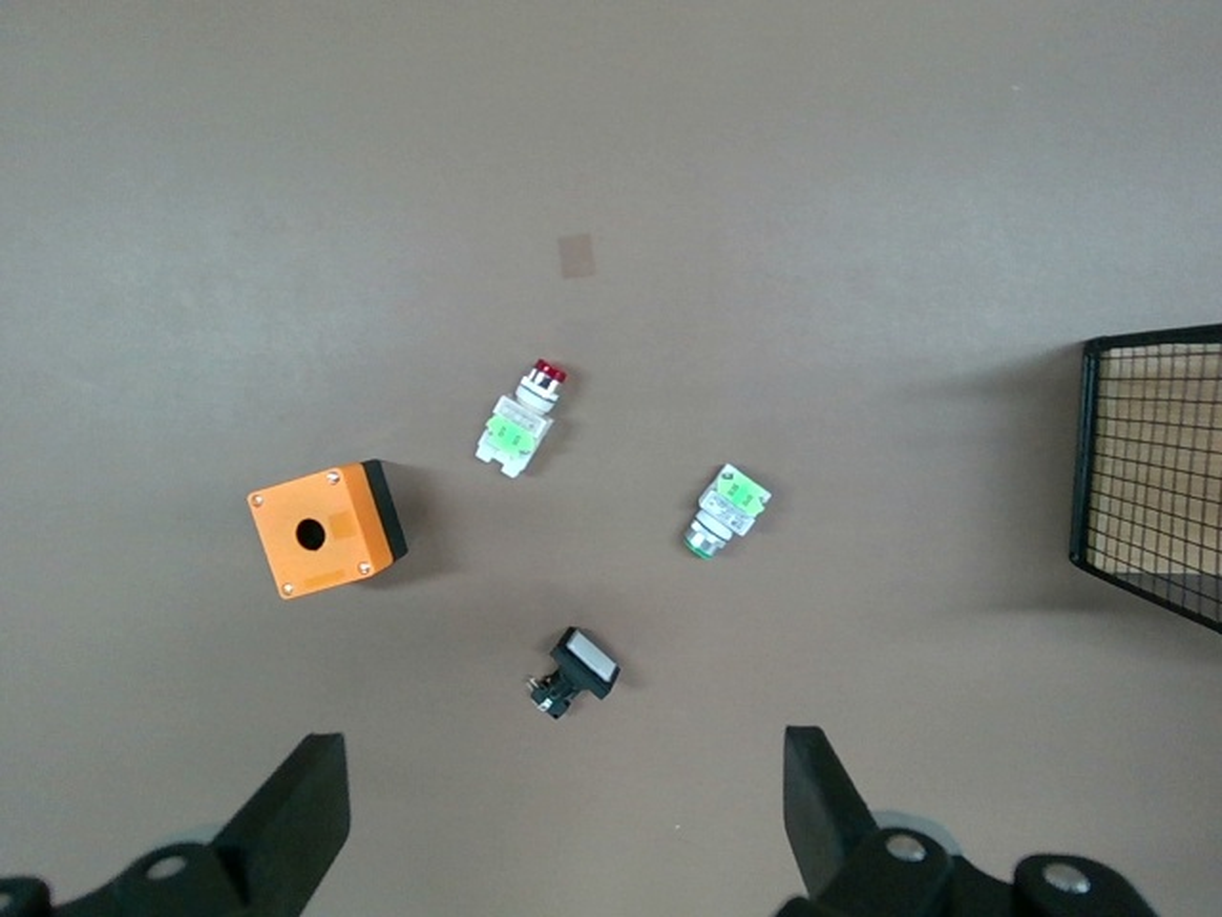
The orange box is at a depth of 49.5 centimeters.
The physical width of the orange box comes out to 9.0 centimeters.
